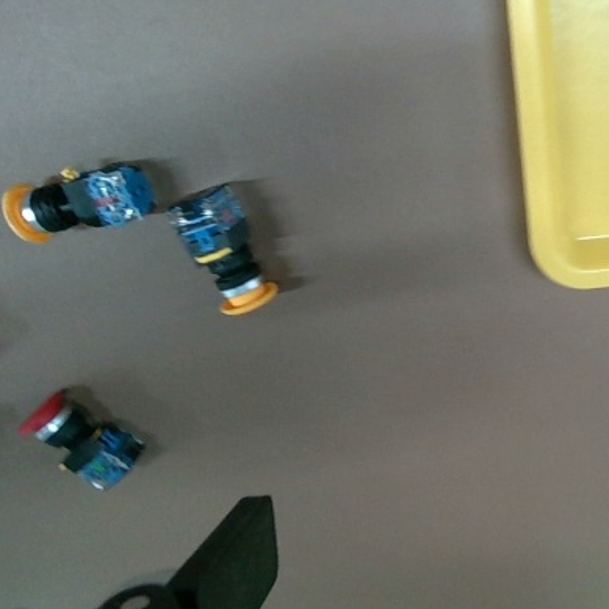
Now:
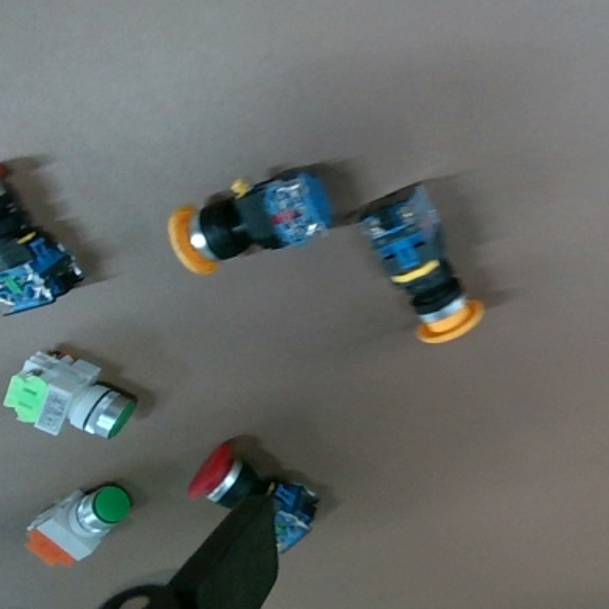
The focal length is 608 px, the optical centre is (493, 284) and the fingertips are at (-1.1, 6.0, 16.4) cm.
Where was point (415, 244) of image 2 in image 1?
[213, 233]
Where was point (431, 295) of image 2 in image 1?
[230, 275]
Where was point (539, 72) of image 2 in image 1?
[323, 103]
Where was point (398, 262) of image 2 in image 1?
[199, 246]
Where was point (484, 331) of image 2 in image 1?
[277, 308]
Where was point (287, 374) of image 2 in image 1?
[114, 335]
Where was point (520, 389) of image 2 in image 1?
[312, 359]
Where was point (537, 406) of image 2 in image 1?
[327, 375]
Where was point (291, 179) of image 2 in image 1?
[113, 171]
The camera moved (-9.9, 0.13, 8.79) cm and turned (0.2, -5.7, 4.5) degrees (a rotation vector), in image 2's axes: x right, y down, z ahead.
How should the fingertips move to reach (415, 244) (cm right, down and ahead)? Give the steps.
Match in image 1: (213, 233)
Lens distortion: small
Corrected for the turn = (213, 233) rotated by (-0.2, 5.7, -4.5) degrees = (280, 256)
Parallax in x = 280 − 415 = -135 px
Pixels from centre = 280 − 493 = -213 px
Depth = (focal length × move right − pixels from centre × move ahead) / parallax = (608 × (-9.9) − (-213) × 8.79) / (-135) = (-6019.2 − (-1872.27)) / (-135) = -4146.93 / (-135) = 30.7 cm
Right of the camera = (x − centre x) × depth / focal length = (415 − 493) × 30.7 / 608 = -3.9 cm
Down from the camera = (y − centre y) × depth / focal length = (244 − 284) × 30.7 / 608 = -2.0 cm
From the fingertips = (right, down, depth) − fingertips = (-3.9, -2.0, 30.7) − (-1.1, 6.0, 16.4) = (-2.8, -8.0, 14.3) cm
Is that point where the fingertips would close? no
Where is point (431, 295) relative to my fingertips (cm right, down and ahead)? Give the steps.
Match in image 1: (230, 275)
Lens distortion: small
Corrected for the turn = (230, 275) rotated by (-0.2, 5.7, -4.5) degrees = (299, 295)
Parallax in x = 299 − 431 = -132 px
Pixels from centre = 299 − 493 = -194 px
Depth = (focal length × move right − pixels from centre × move ahead) / parallax = (608 × (-9.9) − (-194) × 8.79) / (-132) = (-6019.2 − (-1705.26)) / (-132) = -4313.94 / (-132) = 32.7 cm
Right of the camera = (x − centre x) × depth / focal length = (431 − 493) × 32.7 / 608 = -3.3 cm
Down from the camera = (y − centre y) × depth / focal length = (295 − 284) × 32.7 / 608 = 0.6 cm
From the fingertips = (right, down, depth) − fingertips = (-3.3, 0.6, 32.7) − (-1.1, 6.0, 16.4) = (-2.2, -5.4, 16.3) cm
Is that point where the fingertips would close? no
